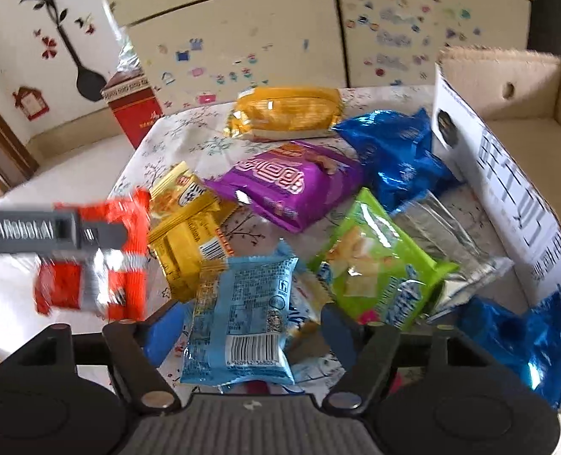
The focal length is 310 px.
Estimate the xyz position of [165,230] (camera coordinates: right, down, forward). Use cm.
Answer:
(-9.1, 0.2, 24.0)

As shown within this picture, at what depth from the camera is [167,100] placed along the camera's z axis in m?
0.414

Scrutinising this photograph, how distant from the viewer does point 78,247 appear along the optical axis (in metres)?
0.113

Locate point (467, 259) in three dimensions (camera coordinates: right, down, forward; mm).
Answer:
(111, 18, 163)

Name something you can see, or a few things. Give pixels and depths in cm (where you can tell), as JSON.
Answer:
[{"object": "purple packet", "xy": [287, 186], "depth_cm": 22.1}, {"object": "open cardboard box", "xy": [525, 165]}, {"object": "light blue packet", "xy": [245, 318]}, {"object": "green packet", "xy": [377, 267], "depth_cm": 17.5}, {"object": "orange packet", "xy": [287, 112], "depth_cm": 30.4}, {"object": "stickered cabinet", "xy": [304, 29], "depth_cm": 32.5}]

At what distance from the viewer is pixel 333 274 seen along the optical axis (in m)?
0.194

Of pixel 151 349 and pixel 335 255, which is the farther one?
pixel 335 255

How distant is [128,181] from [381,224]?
0.288 m

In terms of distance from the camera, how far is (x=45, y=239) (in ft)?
0.331

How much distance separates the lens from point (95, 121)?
993mm

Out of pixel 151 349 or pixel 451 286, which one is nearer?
pixel 151 349

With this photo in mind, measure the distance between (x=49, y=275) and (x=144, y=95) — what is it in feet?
1.776

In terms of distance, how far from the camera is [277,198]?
0.219 meters

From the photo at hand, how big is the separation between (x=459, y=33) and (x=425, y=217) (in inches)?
11.51

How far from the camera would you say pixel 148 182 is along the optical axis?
0.322 metres

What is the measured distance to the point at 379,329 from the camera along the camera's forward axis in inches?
3.61

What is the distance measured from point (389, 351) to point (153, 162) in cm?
34.7
